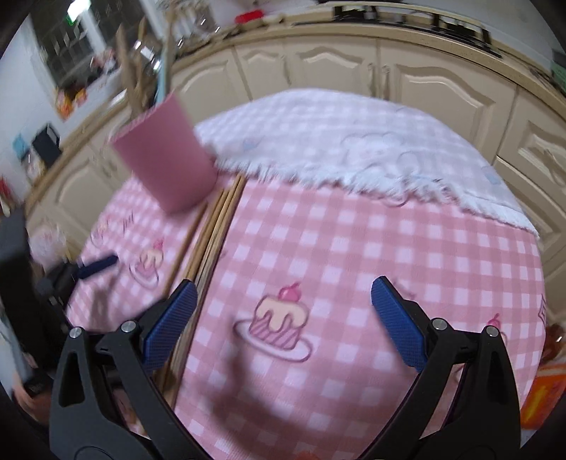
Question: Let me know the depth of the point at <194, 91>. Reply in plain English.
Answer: In camera coordinates, the point at <194, 91> has a depth of 90.5cm.

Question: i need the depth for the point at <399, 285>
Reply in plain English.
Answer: In this image, the depth of the point at <399, 285> is roughly 12.6cm.

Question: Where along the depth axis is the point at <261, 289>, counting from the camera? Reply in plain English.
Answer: The photo places the point at <261, 289> at a depth of 14.9cm.

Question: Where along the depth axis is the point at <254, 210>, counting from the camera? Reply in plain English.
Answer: From where the picture was taken, the point at <254, 210> is about 19.3cm away.

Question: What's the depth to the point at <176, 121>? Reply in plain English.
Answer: In camera coordinates, the point at <176, 121> has a depth of 16.4cm.

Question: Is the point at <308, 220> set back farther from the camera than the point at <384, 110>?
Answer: No.

